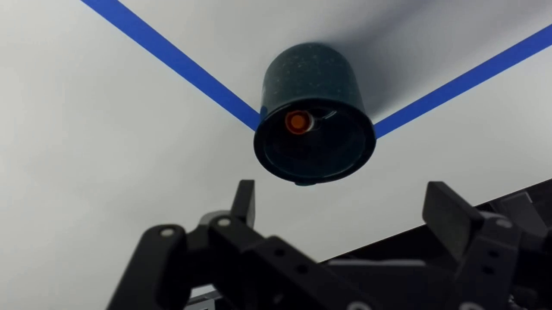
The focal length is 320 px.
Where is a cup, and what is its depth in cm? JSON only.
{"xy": [312, 75], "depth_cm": 26.6}
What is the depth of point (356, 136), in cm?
28.6
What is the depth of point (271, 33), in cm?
29.9
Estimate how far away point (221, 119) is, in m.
0.38
